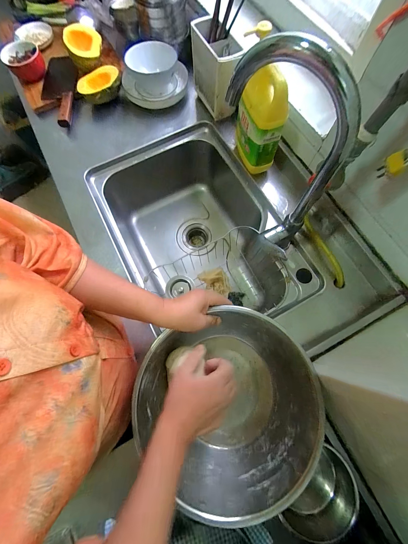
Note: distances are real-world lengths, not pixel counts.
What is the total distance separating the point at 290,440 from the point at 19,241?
20.35 inches

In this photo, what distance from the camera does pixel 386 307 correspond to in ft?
1.510

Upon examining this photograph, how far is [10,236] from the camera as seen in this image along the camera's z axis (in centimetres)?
27.7

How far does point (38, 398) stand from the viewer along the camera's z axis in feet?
0.662

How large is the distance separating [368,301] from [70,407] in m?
0.603

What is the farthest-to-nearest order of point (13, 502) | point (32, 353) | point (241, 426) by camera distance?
point (241, 426), point (32, 353), point (13, 502)

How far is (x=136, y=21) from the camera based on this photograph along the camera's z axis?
2.324 ft

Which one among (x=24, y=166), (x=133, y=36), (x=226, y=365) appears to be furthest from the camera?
(x=24, y=166)

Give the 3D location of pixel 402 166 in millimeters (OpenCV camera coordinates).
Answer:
(295, -157, 330)

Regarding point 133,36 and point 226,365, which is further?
point 133,36

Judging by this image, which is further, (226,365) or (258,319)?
(258,319)

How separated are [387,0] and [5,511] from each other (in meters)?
0.816

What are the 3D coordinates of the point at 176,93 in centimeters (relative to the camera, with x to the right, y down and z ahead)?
(-9.0, -57.9, 72.1)

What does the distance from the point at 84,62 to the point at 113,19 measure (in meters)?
0.251

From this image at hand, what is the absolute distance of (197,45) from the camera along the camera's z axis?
603 mm

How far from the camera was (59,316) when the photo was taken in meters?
0.249

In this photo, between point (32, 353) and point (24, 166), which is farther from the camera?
point (24, 166)

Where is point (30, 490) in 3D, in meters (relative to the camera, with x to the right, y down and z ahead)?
(-0.129, 0.163, 0.165)

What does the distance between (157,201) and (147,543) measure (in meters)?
0.884

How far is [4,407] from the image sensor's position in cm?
17.6

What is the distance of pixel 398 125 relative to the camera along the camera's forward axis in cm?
35.7

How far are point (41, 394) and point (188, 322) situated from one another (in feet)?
0.667

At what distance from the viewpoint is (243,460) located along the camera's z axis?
16.12 inches
